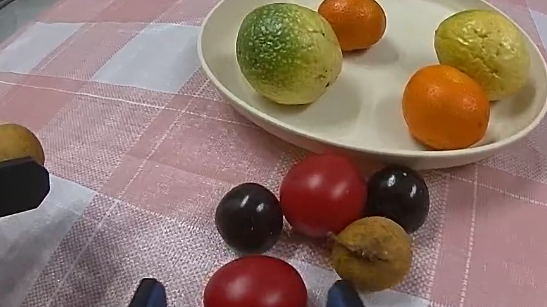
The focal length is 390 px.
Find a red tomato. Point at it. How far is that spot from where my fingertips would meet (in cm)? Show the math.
Where the fingertips would meet: pixel (248, 302), depth ≈ 12.9 cm
Red tomato: pixel (256, 299), depth ≈ 10.6 cm
Ahead = object depth - fingertip depth = 10.6 - 12.9 = -2.3 cm
Right of the fingertips ≈ 0.2 cm
Down from the fingertips ≈ -0.8 cm
Total distance = √(ahead² + right² + down²) = √((-2.3)² + 0.2² + (-0.8)²) = 2.4 cm
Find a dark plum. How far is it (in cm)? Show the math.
Location: (249, 213)
Opposite edges: (226, 194), (274, 243)
Apparent size = √((274 - 226)² + (243 - 194)²) = 69 px
Real size ≈ 2.4 cm
Depth = focal length × real size / apparent size = 390 × 2.4 / 69 = 13.6 cm
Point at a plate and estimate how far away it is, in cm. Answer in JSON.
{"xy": [358, 116], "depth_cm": 17.6}
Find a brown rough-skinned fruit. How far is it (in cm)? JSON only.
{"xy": [372, 253], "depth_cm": 11.3}
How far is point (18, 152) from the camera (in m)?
0.121
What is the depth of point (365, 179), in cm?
13.8
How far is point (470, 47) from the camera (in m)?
0.148
